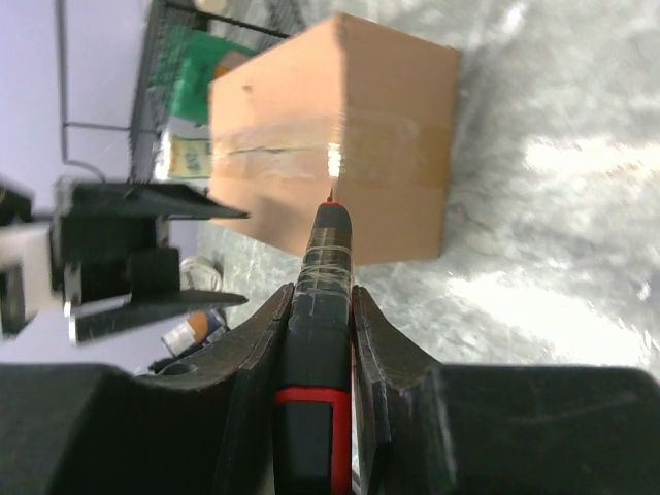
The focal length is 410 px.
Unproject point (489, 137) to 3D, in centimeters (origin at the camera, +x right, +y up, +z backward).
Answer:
(10.6, 7.6, -28.4)

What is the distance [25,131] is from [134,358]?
20.61 inches

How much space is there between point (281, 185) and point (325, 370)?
240 mm

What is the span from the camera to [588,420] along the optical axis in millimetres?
38

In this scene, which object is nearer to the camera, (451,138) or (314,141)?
(314,141)

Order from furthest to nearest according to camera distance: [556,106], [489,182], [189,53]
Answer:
1. [189,53]
2. [489,182]
3. [556,106]

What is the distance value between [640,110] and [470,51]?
127 mm

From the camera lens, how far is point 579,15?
0.23 meters

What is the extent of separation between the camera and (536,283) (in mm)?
259

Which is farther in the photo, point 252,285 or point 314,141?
point 252,285

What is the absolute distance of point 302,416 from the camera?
0.324ft

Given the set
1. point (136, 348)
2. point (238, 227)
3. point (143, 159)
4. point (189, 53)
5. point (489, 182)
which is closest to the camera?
point (489, 182)

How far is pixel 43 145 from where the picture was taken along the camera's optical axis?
76.0 centimetres

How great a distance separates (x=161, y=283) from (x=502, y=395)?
0.35m

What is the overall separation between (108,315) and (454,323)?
0.26 meters

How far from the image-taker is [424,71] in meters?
0.28

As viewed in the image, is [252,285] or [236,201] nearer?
[236,201]

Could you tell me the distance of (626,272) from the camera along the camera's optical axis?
21.7cm

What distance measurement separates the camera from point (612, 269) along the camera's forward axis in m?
0.22

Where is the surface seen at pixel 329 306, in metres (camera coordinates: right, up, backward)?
(-0.003, -0.018, -0.118)

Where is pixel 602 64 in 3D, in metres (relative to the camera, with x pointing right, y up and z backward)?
(0.147, 0.100, -0.222)

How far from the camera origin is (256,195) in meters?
0.38

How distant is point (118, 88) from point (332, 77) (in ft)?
2.40
